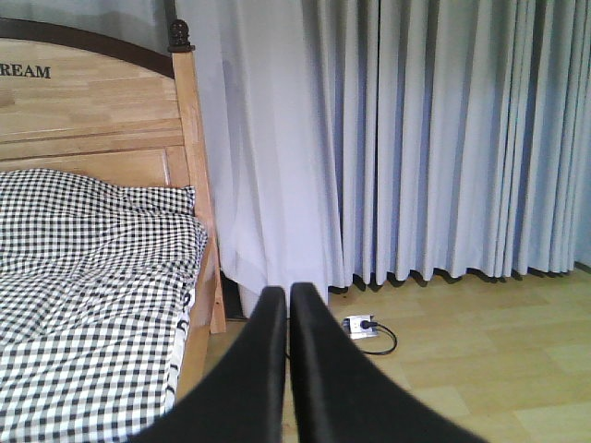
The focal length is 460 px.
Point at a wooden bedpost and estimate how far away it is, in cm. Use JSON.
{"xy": [181, 50], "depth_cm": 142.1}
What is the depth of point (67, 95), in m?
1.457
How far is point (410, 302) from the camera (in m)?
1.904
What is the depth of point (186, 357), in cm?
97.4
